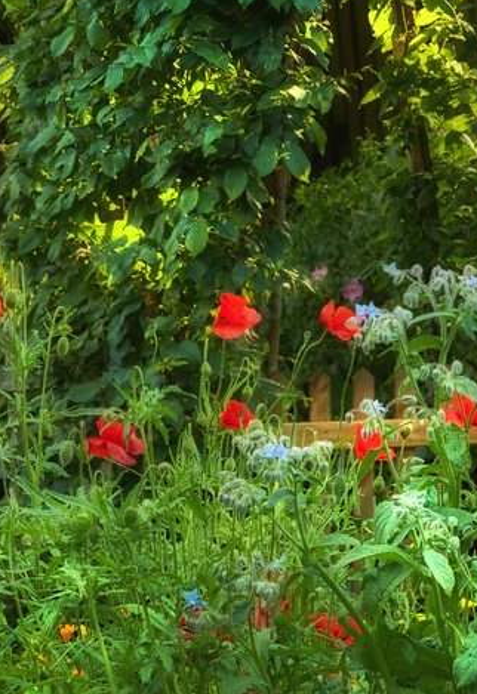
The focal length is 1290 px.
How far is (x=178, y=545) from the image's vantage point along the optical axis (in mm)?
2099

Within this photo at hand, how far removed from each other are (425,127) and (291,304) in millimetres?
1109

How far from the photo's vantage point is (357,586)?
2.15 meters

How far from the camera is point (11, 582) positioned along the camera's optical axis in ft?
6.62

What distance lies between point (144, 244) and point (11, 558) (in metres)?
1.33

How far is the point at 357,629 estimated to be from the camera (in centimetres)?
176

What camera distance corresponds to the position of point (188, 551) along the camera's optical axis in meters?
2.02

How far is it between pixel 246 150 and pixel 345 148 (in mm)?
5425

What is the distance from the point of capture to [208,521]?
2.06 metres

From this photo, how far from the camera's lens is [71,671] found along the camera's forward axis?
202 cm

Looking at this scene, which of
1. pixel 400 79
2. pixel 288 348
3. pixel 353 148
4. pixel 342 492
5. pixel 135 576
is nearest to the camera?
pixel 135 576

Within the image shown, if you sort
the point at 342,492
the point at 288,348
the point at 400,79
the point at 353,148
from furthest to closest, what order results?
the point at 353,148 → the point at 288,348 → the point at 400,79 → the point at 342,492

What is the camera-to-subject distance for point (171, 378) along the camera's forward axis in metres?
3.28

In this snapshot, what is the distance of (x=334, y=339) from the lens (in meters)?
5.08

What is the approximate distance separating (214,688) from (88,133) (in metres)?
1.72

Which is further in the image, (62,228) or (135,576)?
(62,228)

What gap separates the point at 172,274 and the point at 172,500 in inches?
49.5

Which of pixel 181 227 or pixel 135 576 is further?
pixel 181 227

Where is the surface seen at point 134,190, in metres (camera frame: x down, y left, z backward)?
(-0.40, 0.27, -3.28)

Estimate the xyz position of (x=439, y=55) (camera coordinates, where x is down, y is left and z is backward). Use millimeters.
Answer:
(-940, -644, -4191)

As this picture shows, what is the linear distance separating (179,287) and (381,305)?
2.54 meters

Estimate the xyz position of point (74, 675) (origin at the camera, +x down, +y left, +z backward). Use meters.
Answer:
(0.50, 0.25, -1.96)
